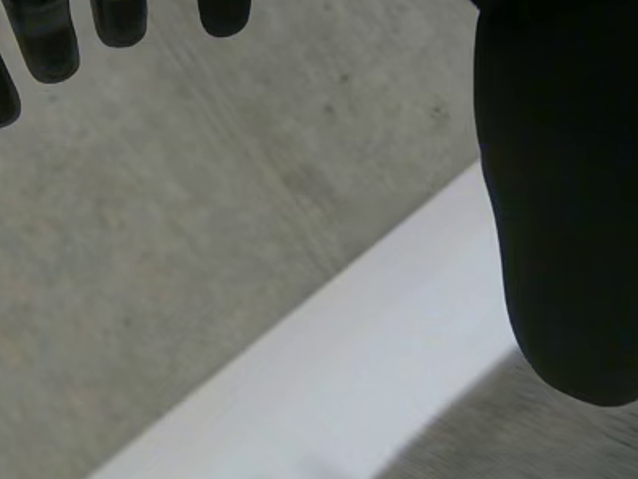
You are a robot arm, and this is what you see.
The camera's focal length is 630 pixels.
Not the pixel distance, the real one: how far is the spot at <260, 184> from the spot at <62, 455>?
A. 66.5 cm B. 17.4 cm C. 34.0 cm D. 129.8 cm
C
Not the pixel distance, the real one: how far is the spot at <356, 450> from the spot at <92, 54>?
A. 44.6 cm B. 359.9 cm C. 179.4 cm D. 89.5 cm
A
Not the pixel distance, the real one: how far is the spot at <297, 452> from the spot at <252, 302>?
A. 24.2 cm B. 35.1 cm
A
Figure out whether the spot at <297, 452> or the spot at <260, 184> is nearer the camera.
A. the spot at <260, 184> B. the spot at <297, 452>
B
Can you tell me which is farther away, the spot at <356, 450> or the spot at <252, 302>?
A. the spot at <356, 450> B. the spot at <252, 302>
B
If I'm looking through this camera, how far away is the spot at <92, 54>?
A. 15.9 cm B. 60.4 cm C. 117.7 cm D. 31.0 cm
B
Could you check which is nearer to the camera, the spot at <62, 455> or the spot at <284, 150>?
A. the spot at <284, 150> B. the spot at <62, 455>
B
